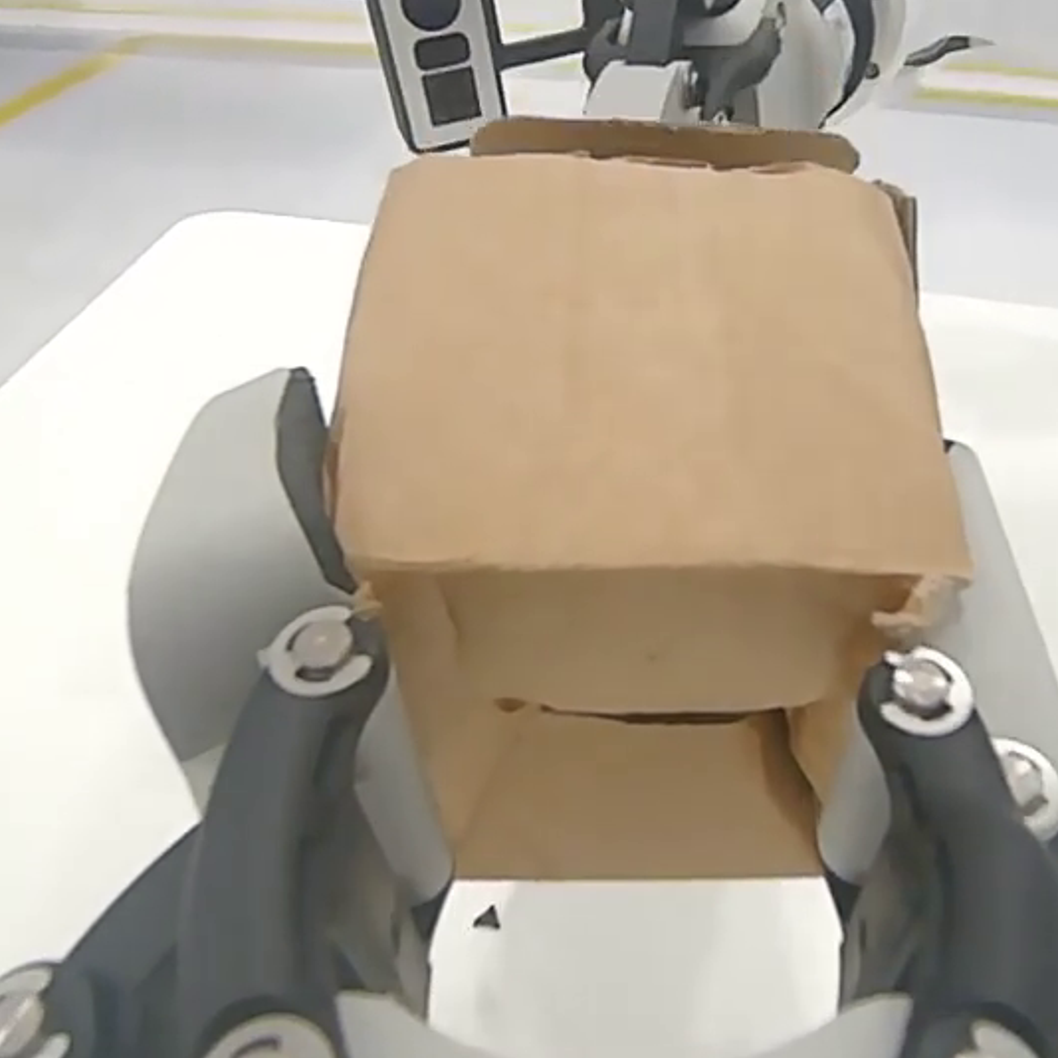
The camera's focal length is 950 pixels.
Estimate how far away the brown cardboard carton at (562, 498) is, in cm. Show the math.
Actual size: about 6.6 cm
Endpoints: (333, 498), (953, 498)
Size in pixels = 953 - 333 = 620 px
Depth = focal length * actual size / size in pixels = 950 * 6.6 / 620 = 10.1 cm
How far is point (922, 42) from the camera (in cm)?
32.8
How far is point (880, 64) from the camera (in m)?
0.315
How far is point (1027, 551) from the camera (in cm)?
41.9
